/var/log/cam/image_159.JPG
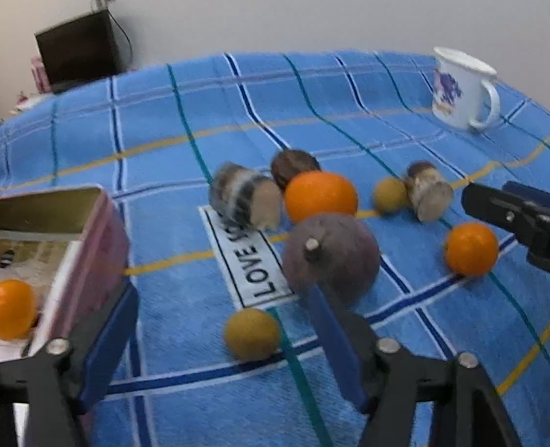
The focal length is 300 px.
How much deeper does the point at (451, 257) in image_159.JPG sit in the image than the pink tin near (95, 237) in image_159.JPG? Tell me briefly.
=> 0.032 m more distance.
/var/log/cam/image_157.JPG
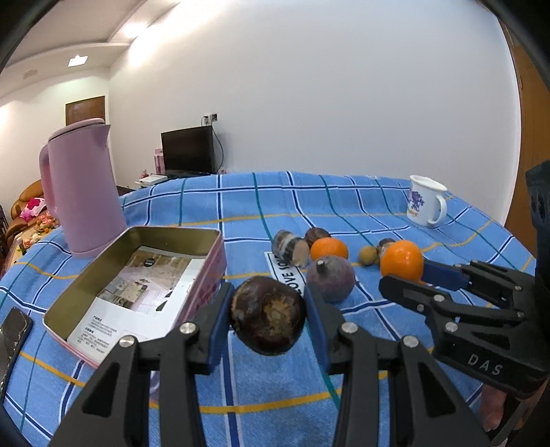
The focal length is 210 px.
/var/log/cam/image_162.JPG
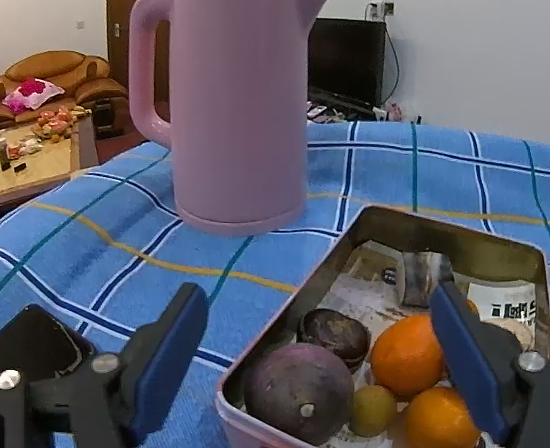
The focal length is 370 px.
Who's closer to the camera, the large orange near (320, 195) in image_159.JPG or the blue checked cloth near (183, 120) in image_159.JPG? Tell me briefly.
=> The closer one is the large orange.
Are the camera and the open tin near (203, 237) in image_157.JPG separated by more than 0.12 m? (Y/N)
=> Y
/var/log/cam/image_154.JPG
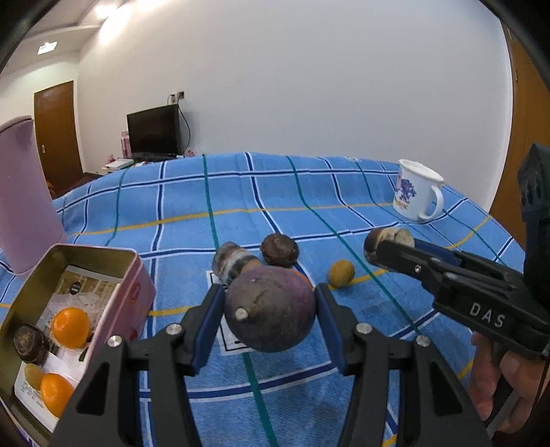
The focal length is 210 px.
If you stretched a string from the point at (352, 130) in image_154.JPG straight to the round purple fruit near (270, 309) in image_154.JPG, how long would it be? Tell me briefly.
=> They're about 1.305 m apart.
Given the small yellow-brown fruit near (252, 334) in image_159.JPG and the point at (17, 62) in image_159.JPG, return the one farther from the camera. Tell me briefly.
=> It's the point at (17, 62) in image_159.JPG.
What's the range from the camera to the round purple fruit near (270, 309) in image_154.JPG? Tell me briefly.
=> Close to 0.093 m.
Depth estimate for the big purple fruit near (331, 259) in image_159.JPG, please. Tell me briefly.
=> The big purple fruit near (331, 259) in image_159.JPG sits about 0.134 m away.
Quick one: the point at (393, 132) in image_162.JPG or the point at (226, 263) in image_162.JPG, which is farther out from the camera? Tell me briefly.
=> Farther: the point at (393, 132) in image_162.JPG
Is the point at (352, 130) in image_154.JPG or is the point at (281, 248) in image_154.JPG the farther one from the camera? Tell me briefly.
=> The point at (352, 130) in image_154.JPG.
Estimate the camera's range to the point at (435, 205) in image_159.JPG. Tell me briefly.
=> Around 0.202 m.
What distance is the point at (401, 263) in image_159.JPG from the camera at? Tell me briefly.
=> 0.180 m.
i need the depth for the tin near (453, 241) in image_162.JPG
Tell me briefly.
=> Somewhere near 0.258 m.
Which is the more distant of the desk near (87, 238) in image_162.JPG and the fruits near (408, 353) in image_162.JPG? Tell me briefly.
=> Probably the desk.
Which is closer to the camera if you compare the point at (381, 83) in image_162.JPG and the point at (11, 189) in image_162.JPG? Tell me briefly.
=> That's the point at (11, 189) in image_162.JPG.
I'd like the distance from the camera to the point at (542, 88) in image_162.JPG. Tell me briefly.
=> About 1.098 m.
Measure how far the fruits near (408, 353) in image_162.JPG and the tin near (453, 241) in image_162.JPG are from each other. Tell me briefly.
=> Somewhere around 0.127 m.
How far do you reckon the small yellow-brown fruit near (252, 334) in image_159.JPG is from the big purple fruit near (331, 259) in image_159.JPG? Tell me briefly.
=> Just about 0.049 m.
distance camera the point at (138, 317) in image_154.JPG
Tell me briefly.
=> The point at (138, 317) in image_154.JPG sits about 0.140 m away.
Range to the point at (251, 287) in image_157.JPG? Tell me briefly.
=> It's 0.101 m away.
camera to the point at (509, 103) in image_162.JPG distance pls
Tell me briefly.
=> Close to 1.245 m.
